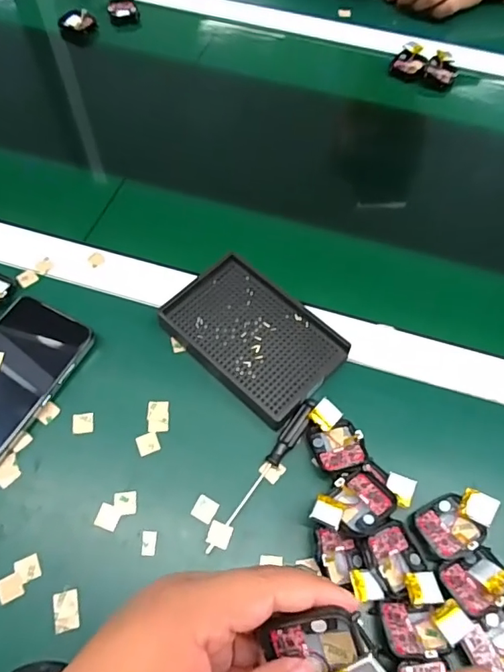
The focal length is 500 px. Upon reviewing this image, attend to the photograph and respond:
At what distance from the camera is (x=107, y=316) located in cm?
42.8

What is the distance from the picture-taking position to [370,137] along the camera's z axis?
1050mm

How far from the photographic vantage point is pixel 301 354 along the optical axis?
40.4 centimetres

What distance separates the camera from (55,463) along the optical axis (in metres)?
0.372

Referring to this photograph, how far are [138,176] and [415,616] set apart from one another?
3.110 feet

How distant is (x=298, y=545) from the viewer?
1.151ft

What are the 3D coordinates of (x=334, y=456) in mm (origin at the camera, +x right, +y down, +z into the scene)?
(60, 88, 363)

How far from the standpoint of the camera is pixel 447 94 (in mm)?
607

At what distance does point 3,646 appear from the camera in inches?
12.34

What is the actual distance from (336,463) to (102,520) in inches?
6.73

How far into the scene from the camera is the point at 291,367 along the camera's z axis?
399 mm

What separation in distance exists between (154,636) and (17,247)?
1.243 ft

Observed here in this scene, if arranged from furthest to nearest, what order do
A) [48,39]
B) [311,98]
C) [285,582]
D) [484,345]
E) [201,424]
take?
[311,98]
[48,39]
[484,345]
[201,424]
[285,582]

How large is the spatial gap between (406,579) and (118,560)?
193mm

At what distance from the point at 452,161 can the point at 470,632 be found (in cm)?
94.1

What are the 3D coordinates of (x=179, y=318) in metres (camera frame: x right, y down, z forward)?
(-0.060, -0.014, 0.413)

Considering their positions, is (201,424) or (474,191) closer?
(201,424)

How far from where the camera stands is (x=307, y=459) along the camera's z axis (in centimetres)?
37.6

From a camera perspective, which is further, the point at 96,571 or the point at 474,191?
the point at 474,191

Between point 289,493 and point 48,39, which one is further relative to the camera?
point 48,39

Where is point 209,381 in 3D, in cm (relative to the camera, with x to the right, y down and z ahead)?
(-3.5, 3.7, 40.5)

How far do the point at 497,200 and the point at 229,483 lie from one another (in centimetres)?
92.9

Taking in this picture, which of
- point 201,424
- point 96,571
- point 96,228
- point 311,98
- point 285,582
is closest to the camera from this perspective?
point 285,582
